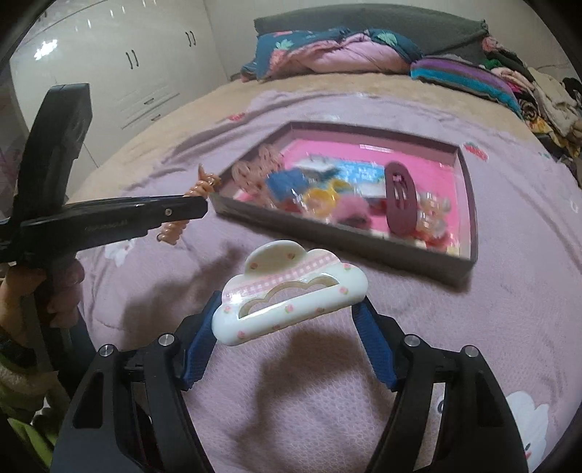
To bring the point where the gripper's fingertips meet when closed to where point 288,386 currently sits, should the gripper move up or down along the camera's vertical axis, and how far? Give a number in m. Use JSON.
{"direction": "down", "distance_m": 0.073}

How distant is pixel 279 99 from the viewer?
1.821 ft

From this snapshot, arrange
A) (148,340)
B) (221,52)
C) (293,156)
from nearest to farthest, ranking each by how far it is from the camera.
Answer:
(148,340) < (293,156) < (221,52)

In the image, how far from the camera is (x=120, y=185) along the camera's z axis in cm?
48.4

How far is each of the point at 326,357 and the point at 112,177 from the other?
32.43 inches

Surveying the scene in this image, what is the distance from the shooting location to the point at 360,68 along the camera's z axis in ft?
3.019

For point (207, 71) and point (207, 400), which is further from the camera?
point (207, 71)

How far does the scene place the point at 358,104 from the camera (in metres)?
0.475

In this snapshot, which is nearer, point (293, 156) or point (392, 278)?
point (392, 278)

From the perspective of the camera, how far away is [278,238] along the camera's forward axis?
236 millimetres

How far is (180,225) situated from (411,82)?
3.647ft

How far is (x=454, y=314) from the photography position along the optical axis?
0.144 metres

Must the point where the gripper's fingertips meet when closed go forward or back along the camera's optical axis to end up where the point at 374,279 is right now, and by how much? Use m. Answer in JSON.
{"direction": "forward", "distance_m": 0.056}

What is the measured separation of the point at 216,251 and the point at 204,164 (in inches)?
9.46

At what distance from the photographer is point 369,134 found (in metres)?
0.323

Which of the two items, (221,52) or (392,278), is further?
(221,52)

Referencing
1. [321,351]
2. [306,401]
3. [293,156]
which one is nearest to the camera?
[306,401]

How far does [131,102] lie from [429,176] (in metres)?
2.417

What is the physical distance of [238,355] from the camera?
162 millimetres

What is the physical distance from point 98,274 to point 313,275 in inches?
14.63

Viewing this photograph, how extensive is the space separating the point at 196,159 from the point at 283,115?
9.12 inches

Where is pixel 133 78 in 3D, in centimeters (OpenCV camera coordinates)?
(-150.5, -155.2, 133.0)

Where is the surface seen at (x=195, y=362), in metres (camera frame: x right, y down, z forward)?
(-0.034, 0.045, 0.067)

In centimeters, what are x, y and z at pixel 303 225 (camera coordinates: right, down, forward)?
(1.3, -1.3, 20.8)

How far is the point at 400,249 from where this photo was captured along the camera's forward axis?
0.167 m

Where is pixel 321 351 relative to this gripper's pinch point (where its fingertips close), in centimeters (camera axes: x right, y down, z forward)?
(2.4, 4.9, 2.5)

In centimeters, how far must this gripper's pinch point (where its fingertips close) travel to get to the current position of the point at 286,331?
5.6
